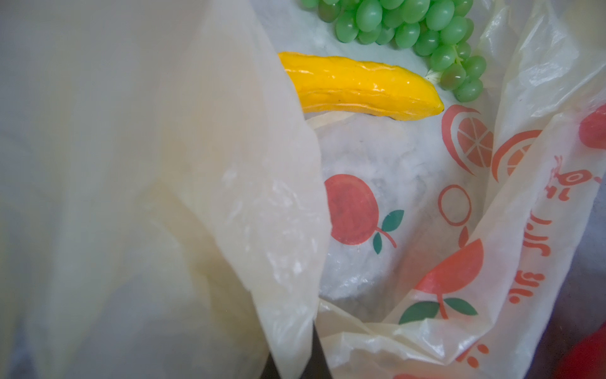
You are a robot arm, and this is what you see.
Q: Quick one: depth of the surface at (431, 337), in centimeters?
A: ~9.7 centimeters.
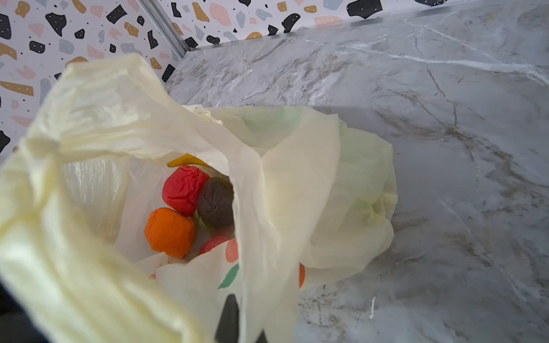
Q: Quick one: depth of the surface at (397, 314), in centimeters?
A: ~23.3 centimeters.
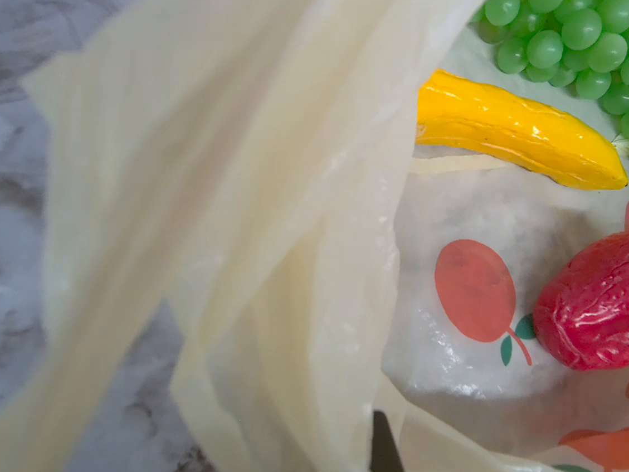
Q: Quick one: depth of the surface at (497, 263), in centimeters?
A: ~15.9 centimeters.
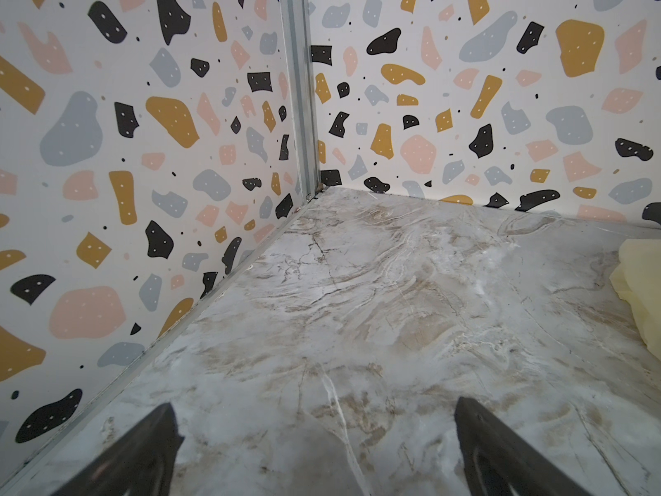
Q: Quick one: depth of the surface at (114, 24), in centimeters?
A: ~23.9 centimeters.
